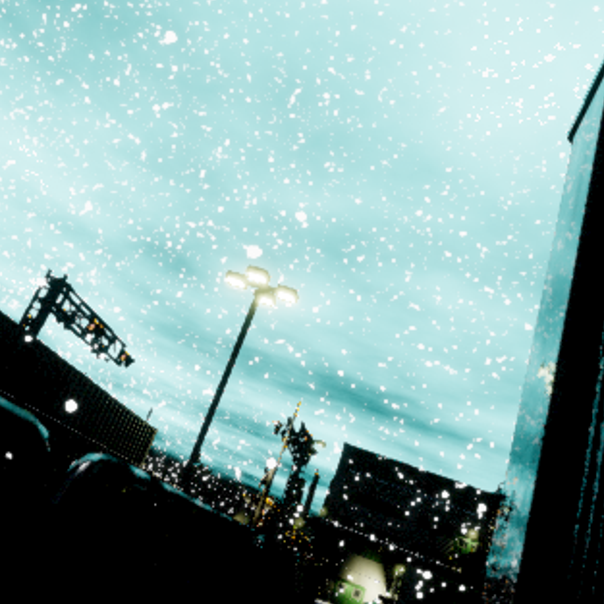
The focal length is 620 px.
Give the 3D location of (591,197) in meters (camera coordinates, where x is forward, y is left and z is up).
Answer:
(4.25, -1.93, 0.72)

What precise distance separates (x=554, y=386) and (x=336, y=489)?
212 feet

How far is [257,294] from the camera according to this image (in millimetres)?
20298

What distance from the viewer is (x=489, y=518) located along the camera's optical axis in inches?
2510

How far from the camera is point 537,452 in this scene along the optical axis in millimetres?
3703

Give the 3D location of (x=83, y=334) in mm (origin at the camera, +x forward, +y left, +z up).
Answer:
(28478, 10314, -1459)

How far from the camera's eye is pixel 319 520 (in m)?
63.4

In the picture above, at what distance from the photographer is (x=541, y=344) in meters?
4.46

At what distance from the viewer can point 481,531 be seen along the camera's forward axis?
2497 inches

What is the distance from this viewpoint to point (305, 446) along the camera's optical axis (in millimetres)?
36843

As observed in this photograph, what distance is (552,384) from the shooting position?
3786mm

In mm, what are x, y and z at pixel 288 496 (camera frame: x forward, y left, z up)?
(38425, 978, -11777)

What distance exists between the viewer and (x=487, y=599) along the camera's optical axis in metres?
3.98
